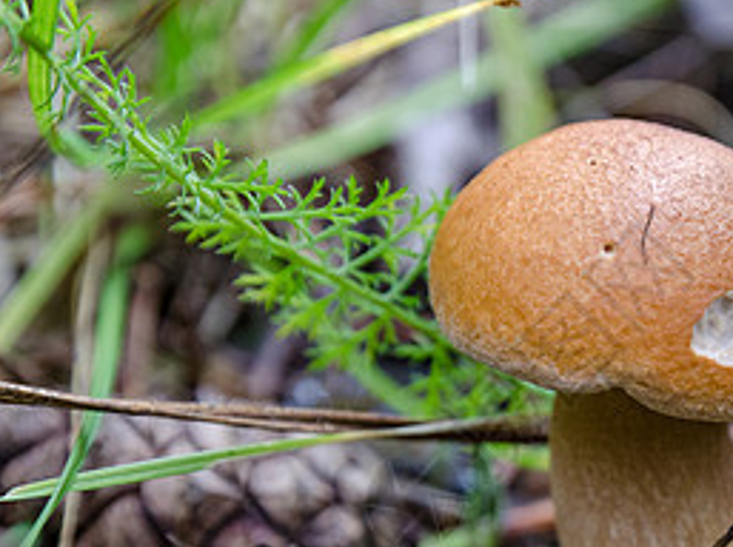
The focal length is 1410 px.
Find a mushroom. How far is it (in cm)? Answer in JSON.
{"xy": [643, 343], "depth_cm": 16.7}
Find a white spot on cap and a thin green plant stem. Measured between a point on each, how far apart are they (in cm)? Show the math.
White spot on cap: at (731, 331), depth ≈ 17.0 cm
Thin green plant stem: at (221, 454), depth ≈ 18.9 cm
Offset in the image plane ≈ 6.7 cm
Depth offset = 18.9 - 17.0 = 1.9 cm
Straight-line distance = √(offset in the image plane² + depth offset²) = √(6.7² + 1.9²) = 7.0 cm
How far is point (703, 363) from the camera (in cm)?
16.7
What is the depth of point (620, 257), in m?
0.17
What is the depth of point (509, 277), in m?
0.17
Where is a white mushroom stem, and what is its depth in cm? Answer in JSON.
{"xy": [646, 517], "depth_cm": 19.5}
